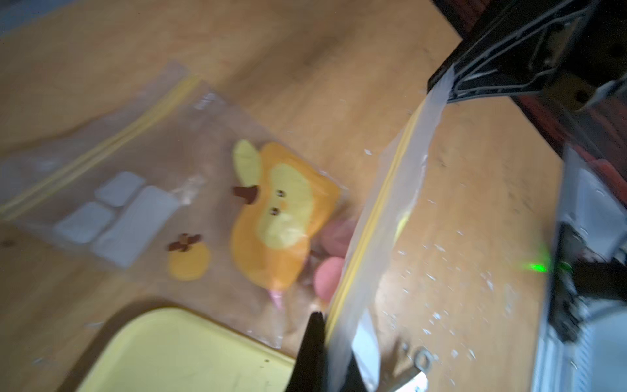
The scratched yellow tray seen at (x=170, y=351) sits 17.8 cm from the camera.
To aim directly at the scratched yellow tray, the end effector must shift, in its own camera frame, down.
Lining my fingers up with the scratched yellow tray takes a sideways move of 12.2 cm to the left.
